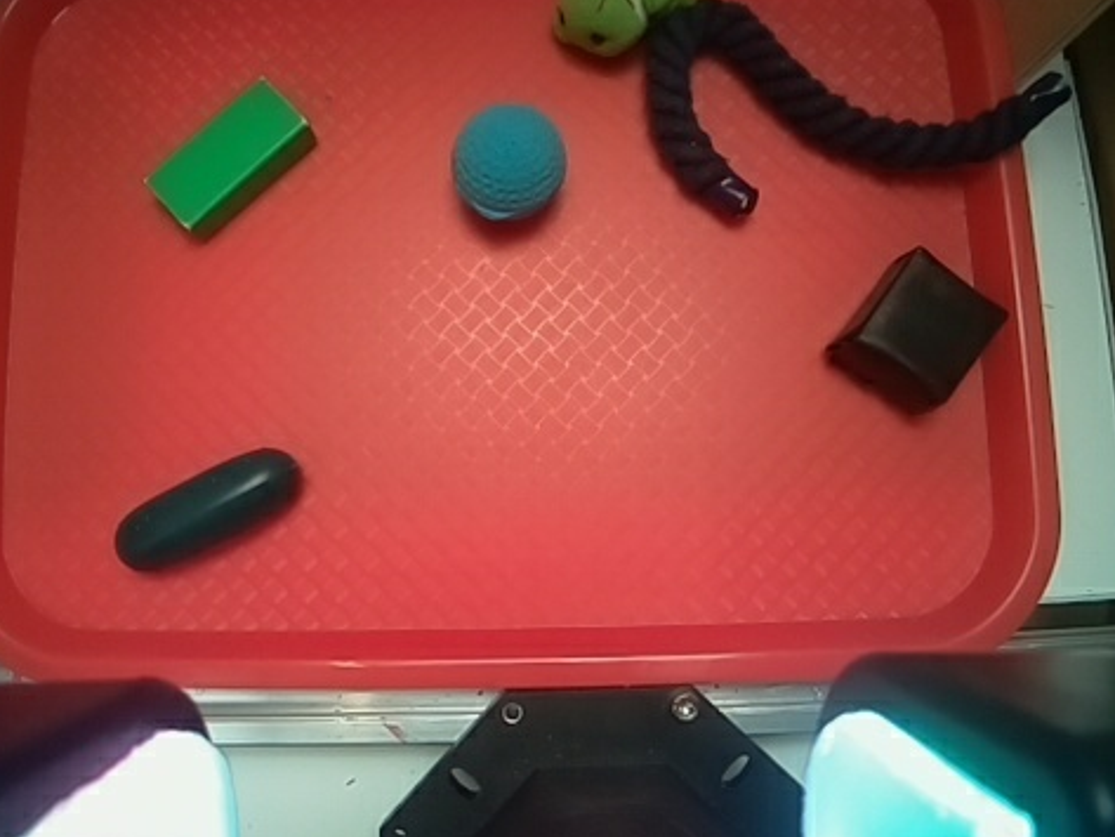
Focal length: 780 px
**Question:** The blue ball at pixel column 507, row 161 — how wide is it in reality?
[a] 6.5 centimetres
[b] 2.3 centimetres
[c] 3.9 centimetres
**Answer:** [c] 3.9 centimetres

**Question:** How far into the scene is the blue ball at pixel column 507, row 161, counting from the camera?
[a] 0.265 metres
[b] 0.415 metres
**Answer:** [a] 0.265 metres

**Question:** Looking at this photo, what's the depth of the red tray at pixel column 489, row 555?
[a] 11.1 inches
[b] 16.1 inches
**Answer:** [a] 11.1 inches

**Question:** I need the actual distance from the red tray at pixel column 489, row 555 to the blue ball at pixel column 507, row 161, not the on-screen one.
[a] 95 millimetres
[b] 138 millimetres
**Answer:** [b] 138 millimetres

